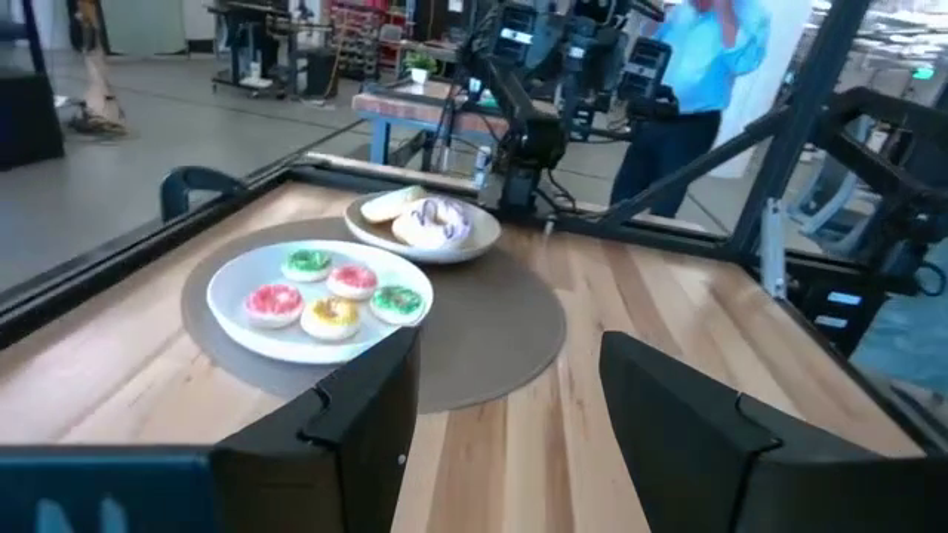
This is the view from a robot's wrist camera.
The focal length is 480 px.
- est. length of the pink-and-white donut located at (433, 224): 0.097 m.
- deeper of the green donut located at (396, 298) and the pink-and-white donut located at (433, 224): The pink-and-white donut.
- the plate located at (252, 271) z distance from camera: 0.476 m.
